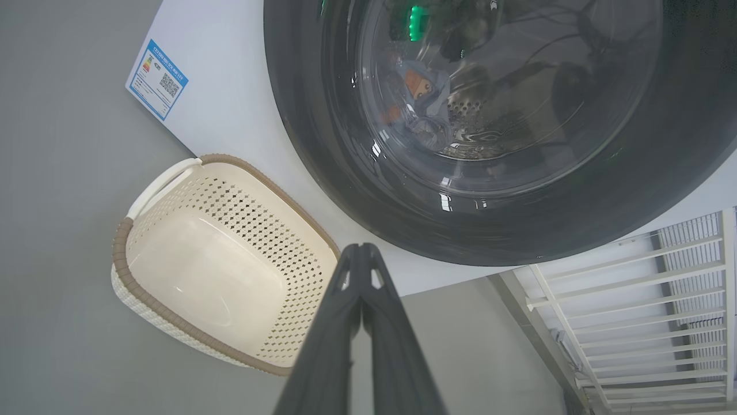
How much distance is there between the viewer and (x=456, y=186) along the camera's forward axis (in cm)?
37.5

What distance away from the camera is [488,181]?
1.198 feet

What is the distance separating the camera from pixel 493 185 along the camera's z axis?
0.36 meters

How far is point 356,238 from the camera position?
0.46m

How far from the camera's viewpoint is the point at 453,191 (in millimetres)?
373
